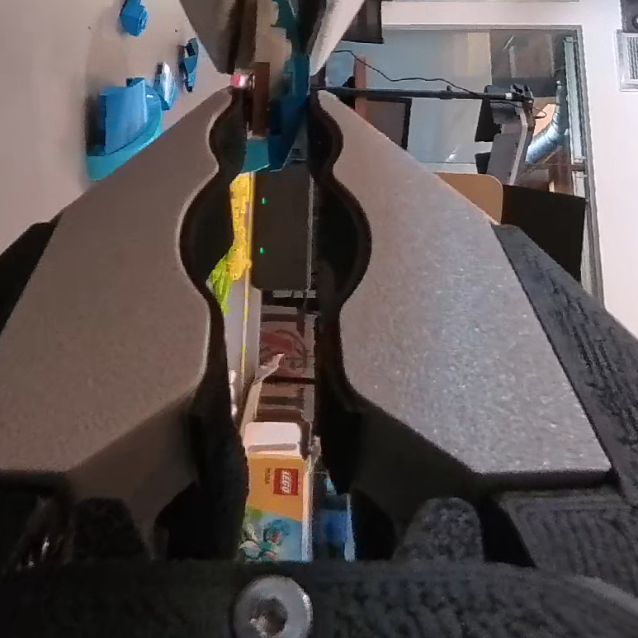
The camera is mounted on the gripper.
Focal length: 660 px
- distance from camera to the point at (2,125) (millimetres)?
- 134 millimetres.
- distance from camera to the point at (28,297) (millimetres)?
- 84 millimetres.
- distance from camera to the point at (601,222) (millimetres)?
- 4107 millimetres.
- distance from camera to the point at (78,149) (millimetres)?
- 179 millimetres.
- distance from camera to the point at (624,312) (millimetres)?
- 4115 millimetres.
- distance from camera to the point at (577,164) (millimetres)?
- 4201 millimetres.
